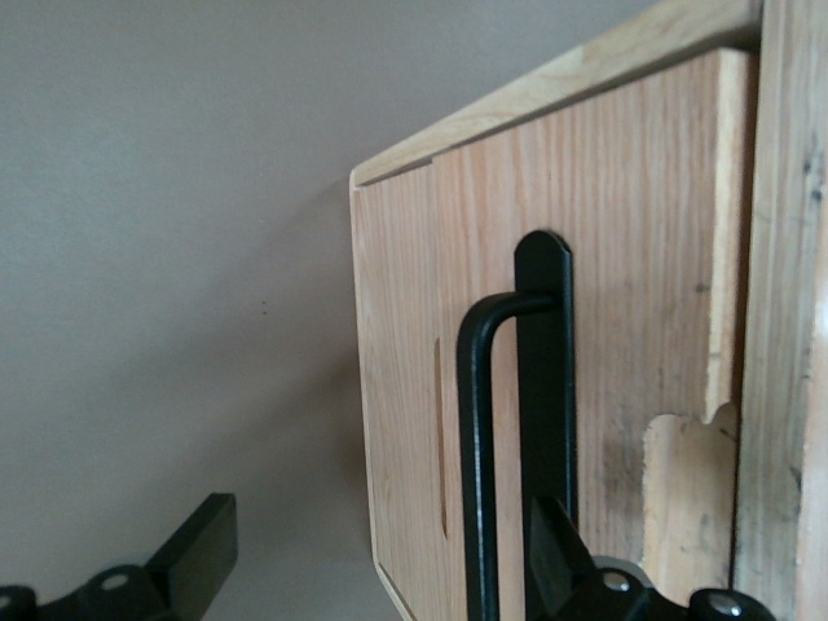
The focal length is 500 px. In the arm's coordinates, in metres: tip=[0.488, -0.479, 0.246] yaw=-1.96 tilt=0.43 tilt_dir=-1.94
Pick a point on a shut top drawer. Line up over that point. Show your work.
Shut top drawer: at (542, 388)
Going straight down, the gripper lands at: (267, 345)
Gap right in the picture ≈ 0.057 m
Gap up in the picture ≈ 0.024 m, after correcting for the viewing angle (in raw pixels, the point is below the landing spot)
Picture right, in the arm's axes = (cos(yaw), sin(yaw)) = (cos(-1.96), sin(-1.96)) = (-0.379, -0.925)
Picture up, in the arm's axes = (-sin(yaw), cos(yaw)) = (0.925, -0.379)
Move = gap right × picture right + gap up × picture up = 0.057 × (-0.379, -0.925) + 0.024 × (0.925, -0.379) = (0.001, -0.062) m
Target = tip + move = (0.488, -0.479) + (0.001, -0.062) = (0.489, -0.541) m
Length of the move = √(0.001² + (-0.062)²) = 0.062 m
Already lined up (within 0.02 m)? 0.062 ≥ 0.02, so no
